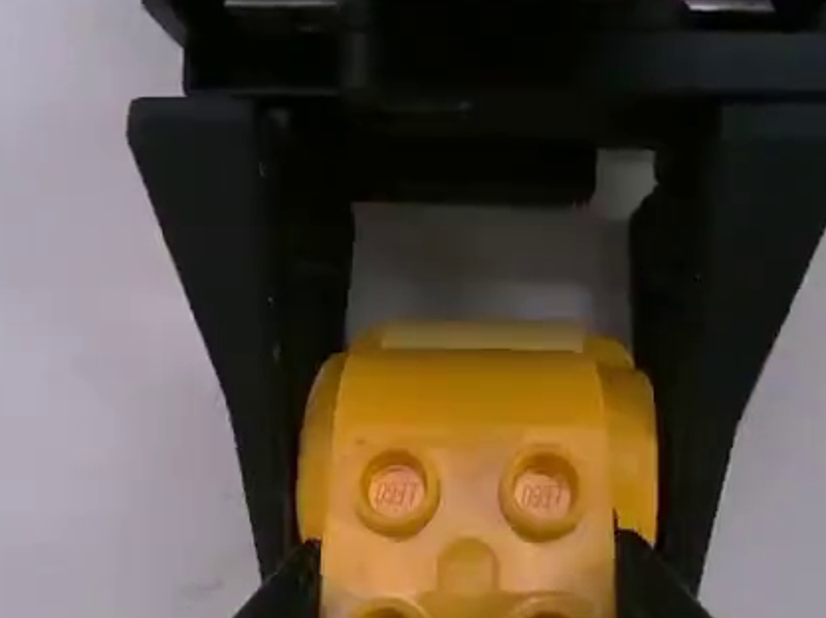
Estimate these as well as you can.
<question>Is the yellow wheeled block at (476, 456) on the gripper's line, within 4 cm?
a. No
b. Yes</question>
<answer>b</answer>
